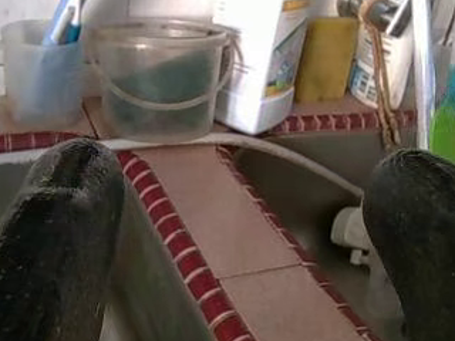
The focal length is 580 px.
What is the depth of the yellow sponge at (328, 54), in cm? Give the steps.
Actual size ≈ 9.1 cm
Endpoints: (318, 100), (336, 18)
Size in pixels = √((336 − 318)² + (100 − 18)²) = 84 px
Distance = focal length × actual size / size in pixels = 580 × 9.1 / 84 = 62.8 cm
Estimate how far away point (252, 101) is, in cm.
52.7
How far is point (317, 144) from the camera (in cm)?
59.1
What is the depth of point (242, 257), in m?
0.38
